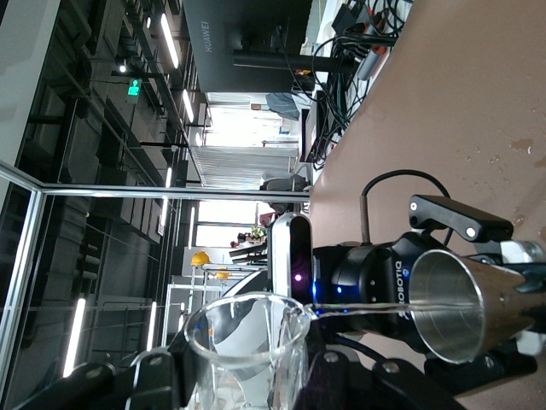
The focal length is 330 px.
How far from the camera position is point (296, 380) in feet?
0.422

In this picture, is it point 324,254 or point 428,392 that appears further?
point 324,254

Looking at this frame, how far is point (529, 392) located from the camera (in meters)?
0.290

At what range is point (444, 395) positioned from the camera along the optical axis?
9.3 centimetres

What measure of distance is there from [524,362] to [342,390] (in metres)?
0.165

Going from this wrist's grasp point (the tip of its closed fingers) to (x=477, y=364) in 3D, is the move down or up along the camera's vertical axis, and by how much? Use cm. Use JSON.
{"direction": "down", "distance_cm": 3.9}

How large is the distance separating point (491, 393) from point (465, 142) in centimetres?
27.2

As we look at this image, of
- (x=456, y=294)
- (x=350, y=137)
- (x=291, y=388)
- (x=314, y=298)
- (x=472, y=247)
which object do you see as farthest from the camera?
(x=350, y=137)

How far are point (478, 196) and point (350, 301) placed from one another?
208 mm

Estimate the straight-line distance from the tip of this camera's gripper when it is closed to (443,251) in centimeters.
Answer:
11.5

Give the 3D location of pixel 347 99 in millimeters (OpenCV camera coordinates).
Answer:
(211, -310, 958)

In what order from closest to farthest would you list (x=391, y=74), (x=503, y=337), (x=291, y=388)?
1. (x=291, y=388)
2. (x=503, y=337)
3. (x=391, y=74)

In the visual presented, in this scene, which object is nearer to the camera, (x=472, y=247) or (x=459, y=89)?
(x=472, y=247)

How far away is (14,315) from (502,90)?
1.608m

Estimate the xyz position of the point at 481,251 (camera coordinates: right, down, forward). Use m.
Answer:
(0.146, 0.032, 0.231)

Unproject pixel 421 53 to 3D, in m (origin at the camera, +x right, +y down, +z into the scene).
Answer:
(0.225, -0.236, 0.506)

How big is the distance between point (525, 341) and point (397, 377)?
14.1 cm

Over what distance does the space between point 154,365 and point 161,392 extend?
0.074ft

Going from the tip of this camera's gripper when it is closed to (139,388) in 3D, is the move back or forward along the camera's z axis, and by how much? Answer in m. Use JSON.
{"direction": "back", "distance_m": 0.069}

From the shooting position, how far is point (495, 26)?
1.142ft

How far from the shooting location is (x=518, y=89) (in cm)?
31.5

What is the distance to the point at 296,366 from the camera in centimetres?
12.7

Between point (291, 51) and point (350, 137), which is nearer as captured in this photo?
point (350, 137)

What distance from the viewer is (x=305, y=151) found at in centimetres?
133.4

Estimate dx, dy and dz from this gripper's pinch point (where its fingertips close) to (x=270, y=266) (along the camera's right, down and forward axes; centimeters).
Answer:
(0.7, -0.5, 13.7)

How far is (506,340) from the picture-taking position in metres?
0.188

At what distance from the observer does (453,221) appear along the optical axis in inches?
9.12
